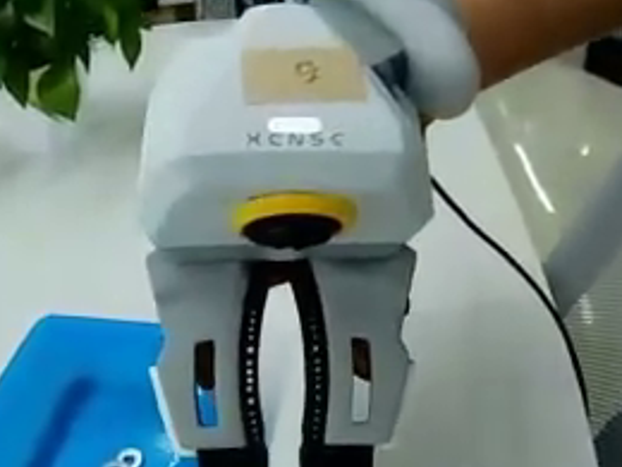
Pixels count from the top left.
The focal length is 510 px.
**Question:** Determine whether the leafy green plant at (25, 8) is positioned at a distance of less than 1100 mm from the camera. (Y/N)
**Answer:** Y

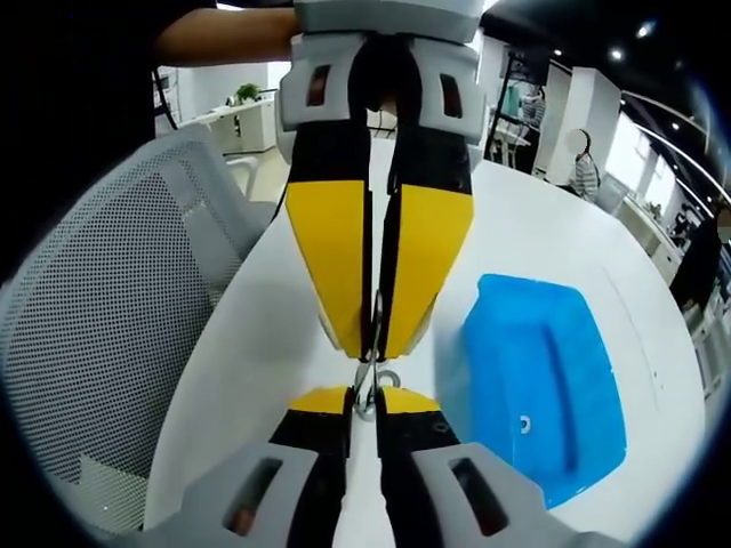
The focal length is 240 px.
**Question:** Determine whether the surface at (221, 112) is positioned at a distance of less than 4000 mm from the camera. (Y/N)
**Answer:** Y

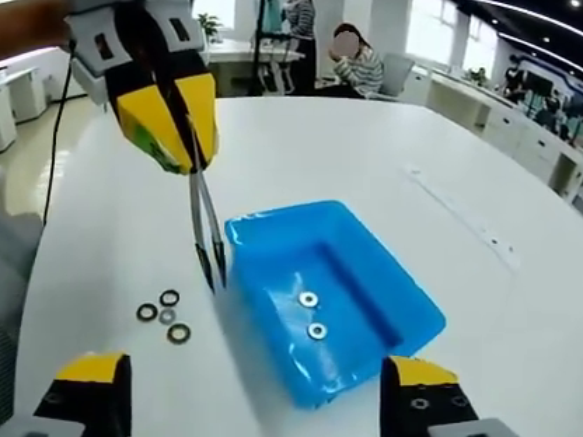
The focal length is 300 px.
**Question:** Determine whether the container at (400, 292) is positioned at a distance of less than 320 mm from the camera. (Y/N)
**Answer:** Y

